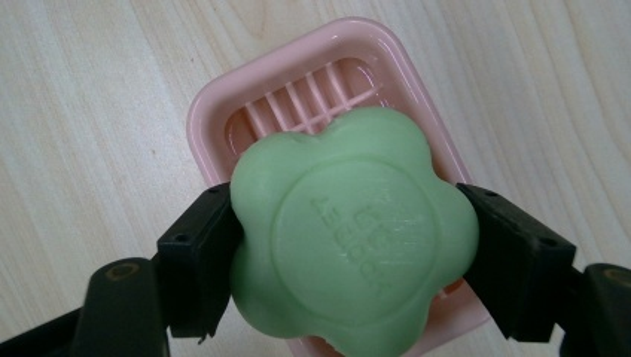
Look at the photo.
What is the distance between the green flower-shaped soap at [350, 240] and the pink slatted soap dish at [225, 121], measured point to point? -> 7.6 centimeters.
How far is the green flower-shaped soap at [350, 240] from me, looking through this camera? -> 6.8 centimeters.
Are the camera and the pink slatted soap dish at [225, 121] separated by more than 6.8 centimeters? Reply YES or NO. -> YES.
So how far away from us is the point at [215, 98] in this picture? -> 11.4 centimeters.
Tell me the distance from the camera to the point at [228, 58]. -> 14.5 centimeters.
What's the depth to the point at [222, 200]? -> 8.1 centimeters.
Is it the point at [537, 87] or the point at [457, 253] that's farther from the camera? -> The point at [537, 87].
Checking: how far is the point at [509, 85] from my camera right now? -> 14.5 centimeters.
